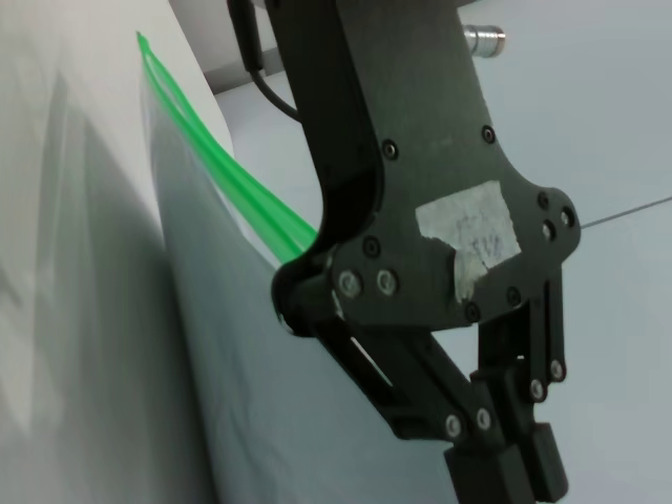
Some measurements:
I want to know how far the spot at 652,64 is from the camera. [cm] Round it. Just the number.
62
What's the as-the-crow-flies distance from the spot at 637,363 to the spot at 599,168, in cm? Round it. Just the number.
18
Who is nearer to the camera, the spot at 611,421 or the spot at 599,168?
spot at 611,421
distance camera the spot at 597,113
[cm] Round it. Just the number.
60
Please tell me the depth of the spot at 637,363 as seen from the camera. [cm] Round it. Just the number.
47
Give the 3D distance separating the spot at 597,113 and the spot at 602,371. [cm] Round it. Just the number.
26
What depth would a depth sensor at the camera report for the spot at 602,371, in cm? Round it. Just the number.
47
Can you tell how far the spot at 595,372 is from the camera, in cm? Round it. Just the number.
47
